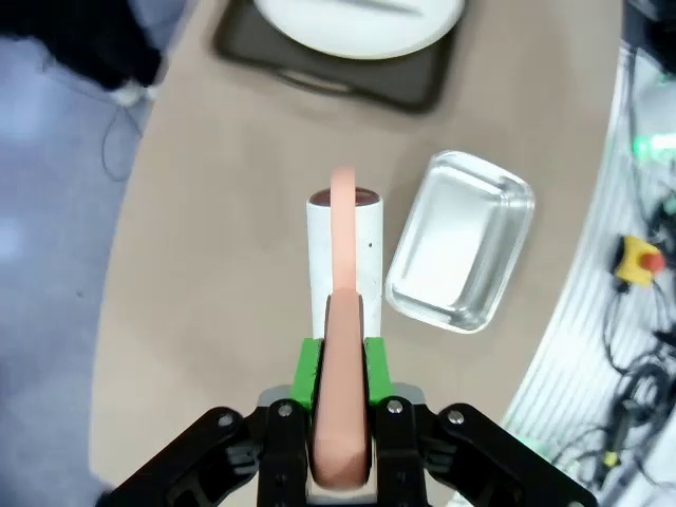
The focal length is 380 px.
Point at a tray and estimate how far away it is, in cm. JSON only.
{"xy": [468, 222], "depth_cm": 44.8}
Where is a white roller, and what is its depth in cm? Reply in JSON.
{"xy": [370, 211], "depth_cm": 18.9}
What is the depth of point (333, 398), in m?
0.115
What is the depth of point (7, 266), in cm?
139.2
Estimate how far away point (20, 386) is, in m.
1.493
